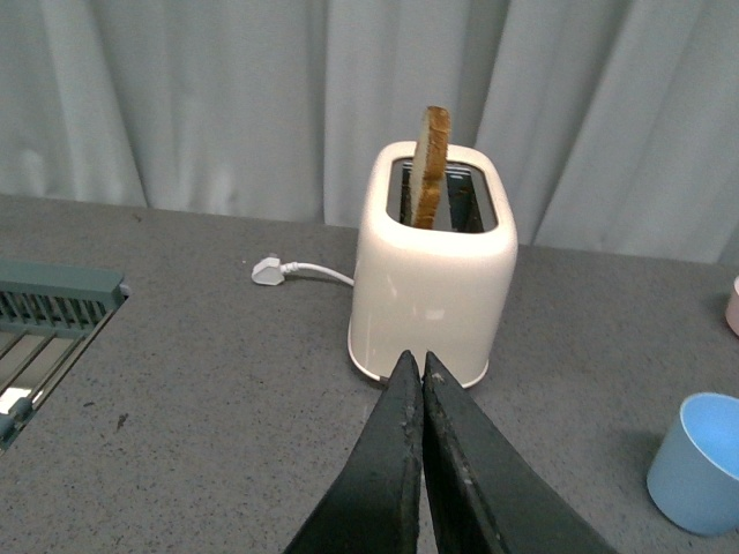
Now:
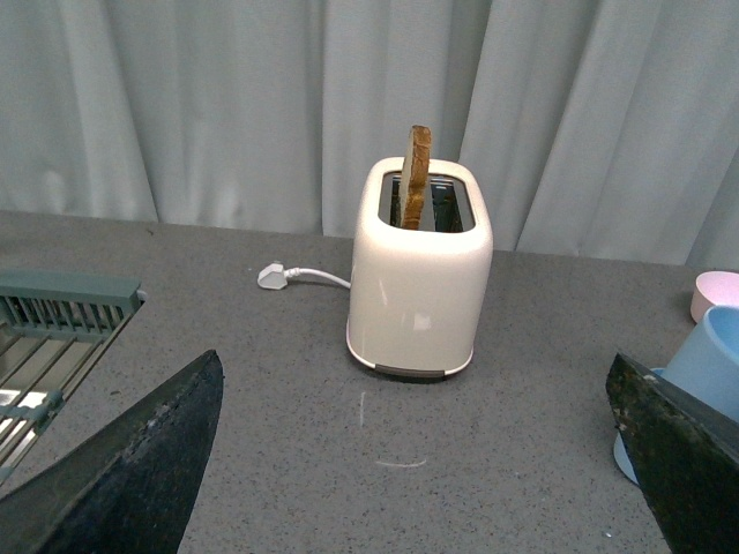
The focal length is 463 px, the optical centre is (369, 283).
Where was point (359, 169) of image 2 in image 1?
[365, 153]
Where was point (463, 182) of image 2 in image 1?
[482, 172]
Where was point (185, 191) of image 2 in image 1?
[175, 174]
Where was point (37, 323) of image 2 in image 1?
[13, 317]
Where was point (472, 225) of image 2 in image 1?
[494, 224]
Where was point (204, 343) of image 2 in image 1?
[191, 346]
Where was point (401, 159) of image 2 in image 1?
[413, 144]
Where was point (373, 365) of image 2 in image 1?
[377, 377]
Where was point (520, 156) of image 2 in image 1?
[542, 142]
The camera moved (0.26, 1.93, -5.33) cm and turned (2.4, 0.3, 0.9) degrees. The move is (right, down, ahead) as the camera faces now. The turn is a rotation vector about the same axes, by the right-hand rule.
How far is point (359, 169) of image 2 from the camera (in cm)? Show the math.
Same point in image 1: (365, 153)
Lens distortion: small
With the camera's turn undone = (365, 153) rotated by (-2.4, -0.3, -0.9) degrees = (361, 174)
Disparity in y = 174 − 169 = 5 px, too small to triangulate
Depth by eye ≈ 68.0 cm
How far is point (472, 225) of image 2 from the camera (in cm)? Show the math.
Same point in image 1: (494, 224)
Lens distortion: small
With the camera's turn undone = (494, 224) rotated by (-2.4, -0.3, -0.9) degrees = (490, 242)
Disparity in x = 490 − 472 = 18 px
Pixels from centre = 490 − 369 = 121 px
Depth = (focal length × move right − pixels from centre × move ahead) ÷ disparity = (463 × 0.26 − 121 × (-5.33)) ÷ 18 = (120.38 − (-644.93)) ÷ 18 = 765.31 ÷ 18 = 42.5 cm
